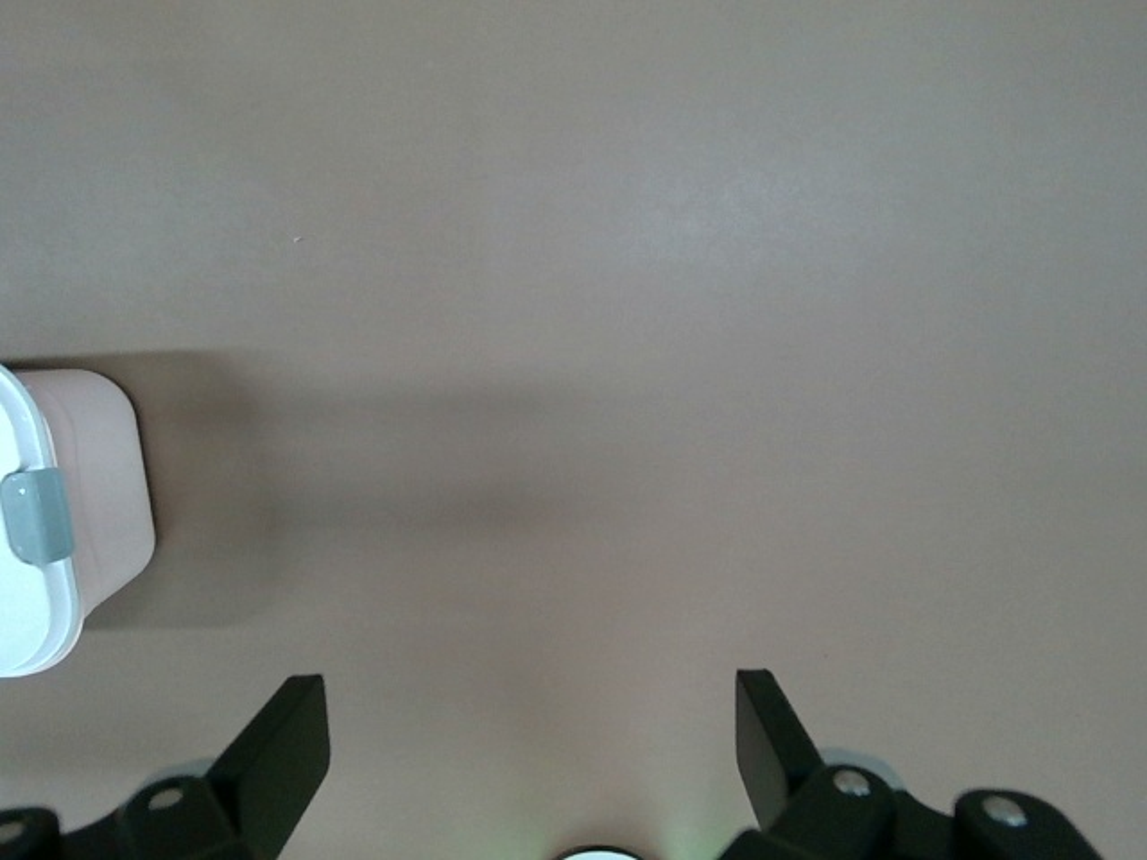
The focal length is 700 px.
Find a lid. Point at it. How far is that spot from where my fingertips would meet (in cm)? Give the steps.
Where the fingertips would meet: at (532, 685), depth ≈ 16.4 cm
Lid: at (42, 617), depth ≈ 48.9 cm
Ahead = object depth - fingertip depth = 48.9 - 16.4 = 32.5 cm
Right of the fingertips ≈ -37.1 cm
Down from the fingertips ≈ 7.2 cm
Total distance = sqrt(ahead^2 + right^2 + down^2) = sqrt(32.5^2 + (-37.1)^2 + 7.2^2) = 49.8 cm
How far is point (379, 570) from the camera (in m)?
0.635
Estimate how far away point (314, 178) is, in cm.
56.4
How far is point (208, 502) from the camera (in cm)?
62.8
